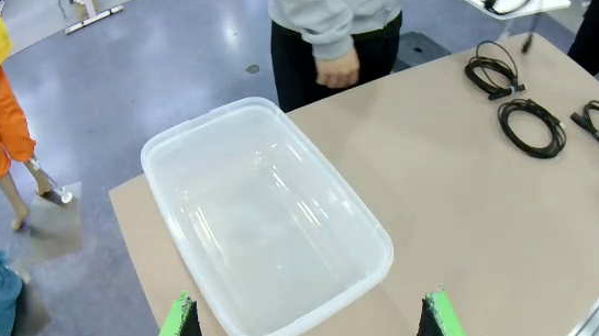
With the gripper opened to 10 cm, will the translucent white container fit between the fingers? no
